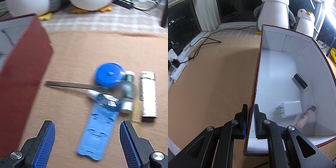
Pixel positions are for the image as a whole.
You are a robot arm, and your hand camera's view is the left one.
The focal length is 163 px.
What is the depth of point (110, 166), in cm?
20.1
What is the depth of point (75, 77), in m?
0.30
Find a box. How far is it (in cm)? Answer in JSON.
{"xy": [15, 89], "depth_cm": 22.5}
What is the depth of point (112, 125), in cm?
22.7
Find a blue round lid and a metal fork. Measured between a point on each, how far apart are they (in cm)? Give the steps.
Blue round lid: pixel (108, 75), depth: about 26.8 cm
Metal fork: pixel (70, 85), depth: about 28.0 cm
Offset across the image: about 6.7 cm
Depth offset = 28.0 - 26.8 = 1.2 cm
Distance = sqrt(offset across the image^2 + depth offset^2) = sqrt(6.7^2 + 1.2^2) = 6.8 cm
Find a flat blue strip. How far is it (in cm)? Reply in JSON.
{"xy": [98, 131], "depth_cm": 22.6}
